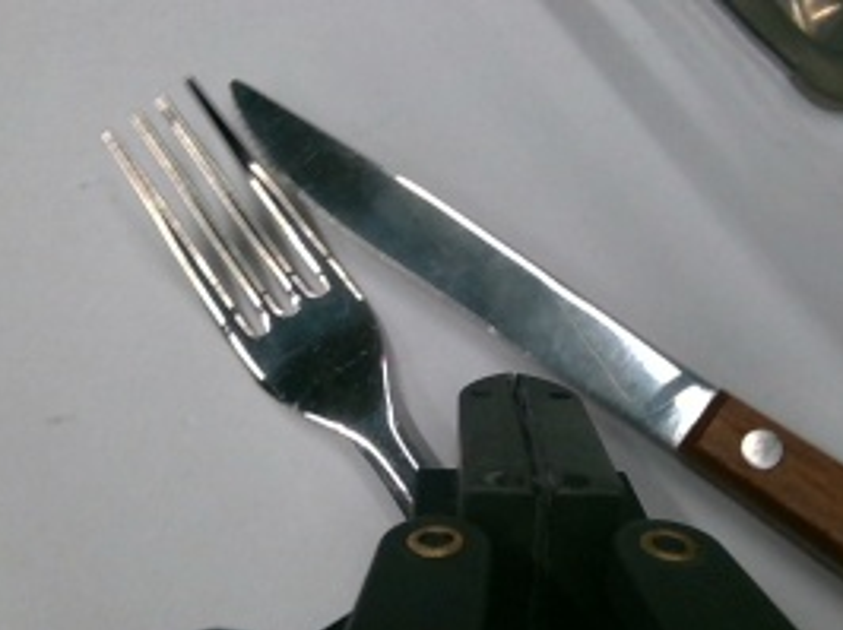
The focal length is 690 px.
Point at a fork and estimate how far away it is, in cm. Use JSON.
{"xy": [277, 292], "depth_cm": 12.6}
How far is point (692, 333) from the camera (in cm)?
12.0
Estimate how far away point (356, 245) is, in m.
0.129
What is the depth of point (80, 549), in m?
0.114
